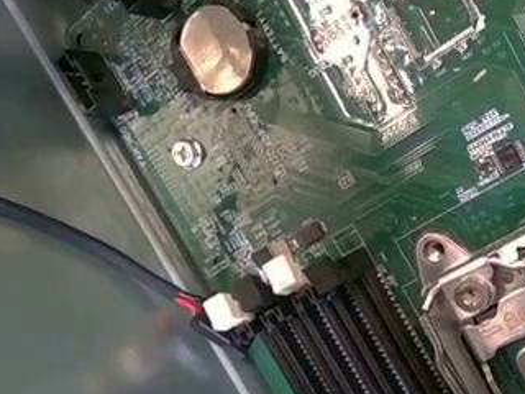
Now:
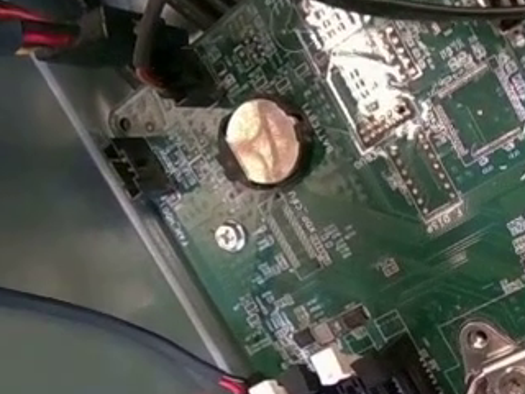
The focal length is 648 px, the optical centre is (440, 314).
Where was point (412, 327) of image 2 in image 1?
[369, 242]
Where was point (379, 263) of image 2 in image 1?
[335, 176]
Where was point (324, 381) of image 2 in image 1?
[276, 291]
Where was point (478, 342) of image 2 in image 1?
[435, 255]
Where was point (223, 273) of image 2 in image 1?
[181, 192]
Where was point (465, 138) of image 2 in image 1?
[417, 41]
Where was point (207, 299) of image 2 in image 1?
[166, 220]
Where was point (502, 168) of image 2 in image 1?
[456, 70]
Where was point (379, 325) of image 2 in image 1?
[337, 241]
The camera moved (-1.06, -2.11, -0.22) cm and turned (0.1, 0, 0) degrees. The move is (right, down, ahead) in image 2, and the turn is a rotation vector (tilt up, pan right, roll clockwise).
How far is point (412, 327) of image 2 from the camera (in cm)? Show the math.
In image 1: (369, 242)
Lens distortion: small
Without the rotation = (369, 242) rotated by (-0.1, 0, 0) degrees = (369, 243)
Shift in y = 243 - 327 = -84 px
Pixels from centre = 243 - 314 = -71 px
Depth = (focal length · move down - pixels from centre · move ahead) / shift = (648 · (-2.11) - (-71) · (-0.22)) / (-84) = (-1367.28 - 15.62) / (-84) = -1382.9 / (-84) = 16.5 cm
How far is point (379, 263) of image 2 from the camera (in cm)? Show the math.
In image 1: (335, 176)
Lens distortion: small
Without the rotation = (335, 176) rotated by (-0.1, 0, 0) degrees = (335, 177)
Shift in y = 177 - 263 = -86 px
Pixels from centre = 177 - 314 = -137 px
Depth = (focal length · move down - pixels from centre · move ahead) / shift = (648 · (-2.11) - (-137) · (-0.22)) / (-86) = (-1367.28 - 30.14) / (-86) = -1397.42 / (-86) = 16.2 cm
